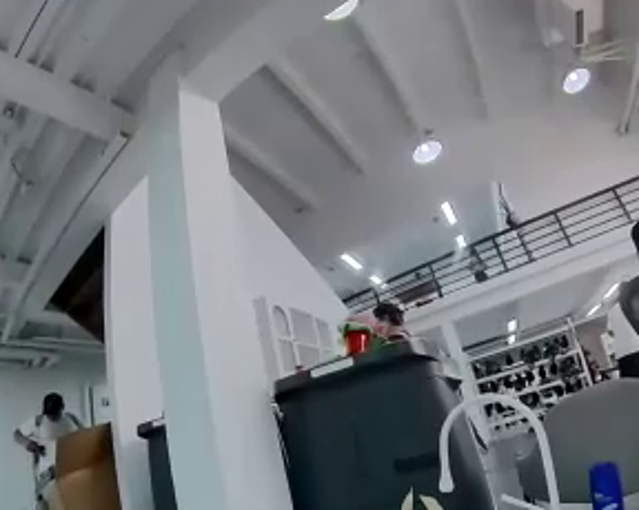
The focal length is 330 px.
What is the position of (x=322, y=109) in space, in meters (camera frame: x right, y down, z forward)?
(0.072, -2.358, 5.541)

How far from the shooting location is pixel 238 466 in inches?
26.75

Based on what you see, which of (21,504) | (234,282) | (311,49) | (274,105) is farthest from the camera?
(274,105)

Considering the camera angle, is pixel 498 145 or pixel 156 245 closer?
pixel 156 245

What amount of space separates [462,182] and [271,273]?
4687mm

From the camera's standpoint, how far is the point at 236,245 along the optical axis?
1152 millimetres

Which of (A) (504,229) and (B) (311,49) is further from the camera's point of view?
(A) (504,229)

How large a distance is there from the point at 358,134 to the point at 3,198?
17.442 feet

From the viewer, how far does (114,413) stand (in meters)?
1.326

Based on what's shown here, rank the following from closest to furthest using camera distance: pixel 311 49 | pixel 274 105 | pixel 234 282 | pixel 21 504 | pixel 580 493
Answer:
1. pixel 580 493
2. pixel 234 282
3. pixel 21 504
4. pixel 311 49
5. pixel 274 105

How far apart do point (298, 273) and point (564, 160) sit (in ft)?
17.464

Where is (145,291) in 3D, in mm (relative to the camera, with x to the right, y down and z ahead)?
(-1008, 174, 1806)

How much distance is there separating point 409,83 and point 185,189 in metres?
5.260

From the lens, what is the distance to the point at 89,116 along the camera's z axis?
151.3 cm

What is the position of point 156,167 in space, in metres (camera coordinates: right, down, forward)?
(-0.601, -0.355, 1.220)

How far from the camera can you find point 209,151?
130.4 cm

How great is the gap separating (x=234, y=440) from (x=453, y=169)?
21.146 feet

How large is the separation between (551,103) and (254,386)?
7.040 meters

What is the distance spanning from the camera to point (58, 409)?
225.8 cm

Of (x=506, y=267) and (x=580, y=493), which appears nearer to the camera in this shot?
(x=580, y=493)

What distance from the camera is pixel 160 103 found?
4.624 ft

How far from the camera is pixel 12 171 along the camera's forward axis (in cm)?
164.6

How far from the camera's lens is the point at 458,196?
6.387m
